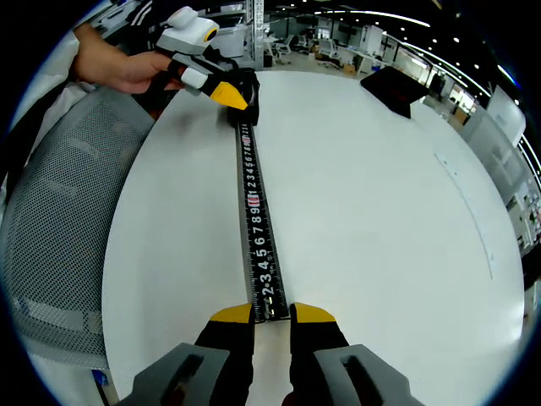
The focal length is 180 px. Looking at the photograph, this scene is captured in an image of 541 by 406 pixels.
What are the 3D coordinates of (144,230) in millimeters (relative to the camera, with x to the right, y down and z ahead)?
(-134, 16, 152)

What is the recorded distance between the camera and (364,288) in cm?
13.0

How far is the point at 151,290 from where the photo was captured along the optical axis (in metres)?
0.123

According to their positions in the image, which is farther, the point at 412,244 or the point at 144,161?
the point at 144,161

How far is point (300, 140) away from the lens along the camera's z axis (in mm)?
231

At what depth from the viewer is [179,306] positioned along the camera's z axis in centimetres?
11.9

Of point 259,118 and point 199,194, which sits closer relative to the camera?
point 199,194

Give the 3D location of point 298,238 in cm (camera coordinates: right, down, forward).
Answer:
(2.2, 2.1, 15.3)

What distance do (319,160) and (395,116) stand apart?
0.322 metres

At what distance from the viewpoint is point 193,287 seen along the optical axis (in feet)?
0.423

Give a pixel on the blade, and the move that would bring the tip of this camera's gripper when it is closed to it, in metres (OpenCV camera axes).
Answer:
(256,227), offset (-0.018, -0.051, 0.027)

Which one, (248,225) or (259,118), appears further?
(259,118)

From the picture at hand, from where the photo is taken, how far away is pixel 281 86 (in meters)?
0.364

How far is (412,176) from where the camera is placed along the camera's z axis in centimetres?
19.9

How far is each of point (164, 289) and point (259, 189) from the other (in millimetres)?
132

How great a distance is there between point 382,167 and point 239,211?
196 millimetres

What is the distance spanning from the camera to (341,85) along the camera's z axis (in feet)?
1.333

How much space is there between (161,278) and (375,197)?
231 mm
